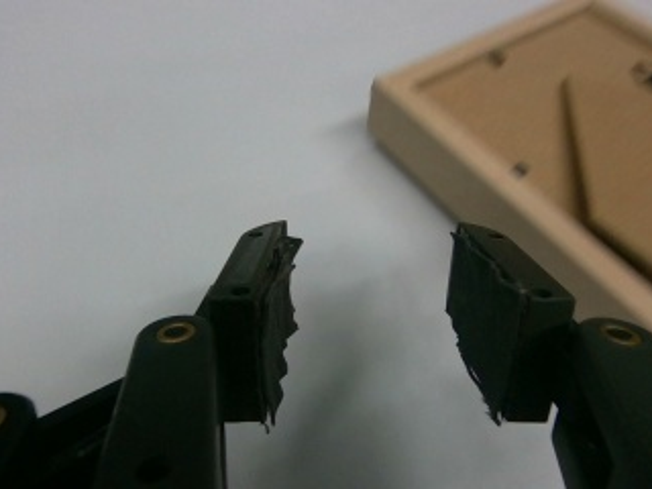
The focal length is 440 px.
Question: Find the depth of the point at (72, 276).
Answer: approx. 150 mm

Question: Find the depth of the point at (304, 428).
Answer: approx. 124 mm

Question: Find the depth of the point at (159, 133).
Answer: approx. 190 mm

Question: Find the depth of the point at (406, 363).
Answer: approx. 136 mm

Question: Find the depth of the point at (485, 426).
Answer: approx. 126 mm

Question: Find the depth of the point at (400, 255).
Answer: approx. 158 mm

